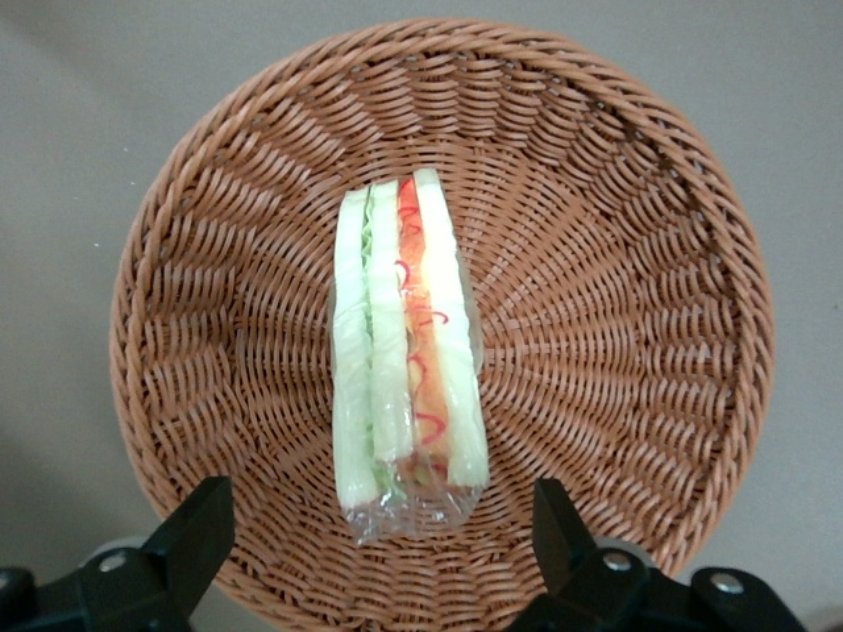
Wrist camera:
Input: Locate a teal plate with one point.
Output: Not found
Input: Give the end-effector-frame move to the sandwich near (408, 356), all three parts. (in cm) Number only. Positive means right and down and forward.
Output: 0.7, -3.9, 1.5
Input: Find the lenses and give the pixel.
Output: No lenses in view
